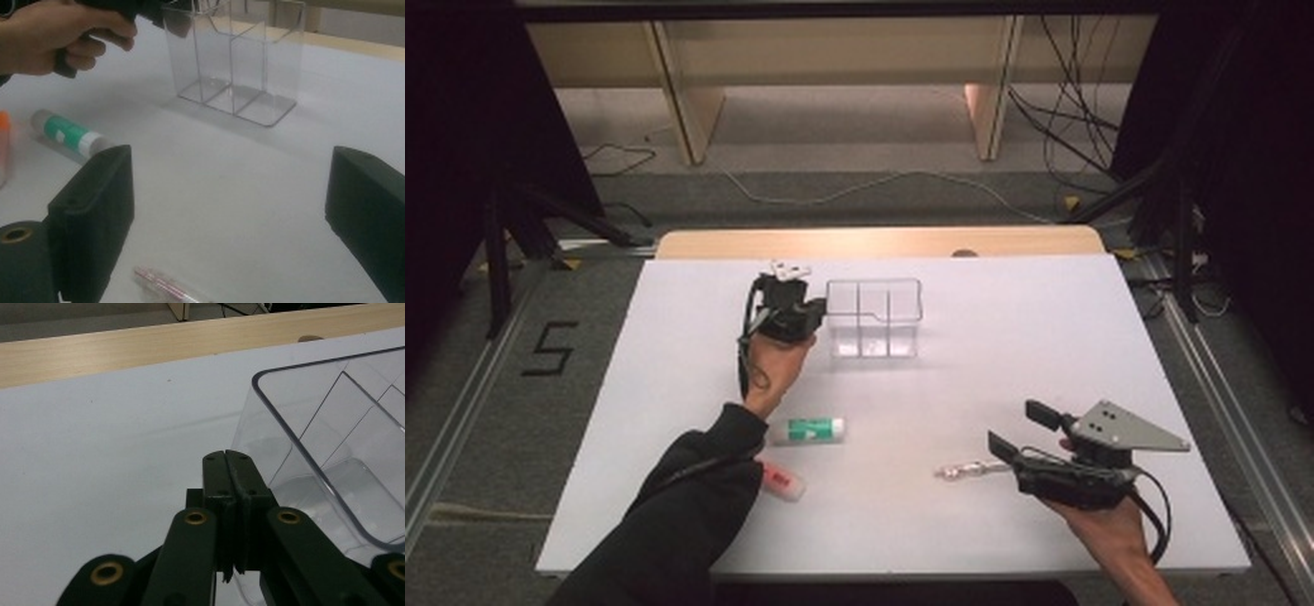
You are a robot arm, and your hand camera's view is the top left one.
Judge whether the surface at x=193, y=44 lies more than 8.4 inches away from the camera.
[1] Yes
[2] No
1
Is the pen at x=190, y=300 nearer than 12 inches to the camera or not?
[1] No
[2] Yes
2
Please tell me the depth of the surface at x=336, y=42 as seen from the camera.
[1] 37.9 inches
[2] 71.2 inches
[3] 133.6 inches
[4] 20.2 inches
4
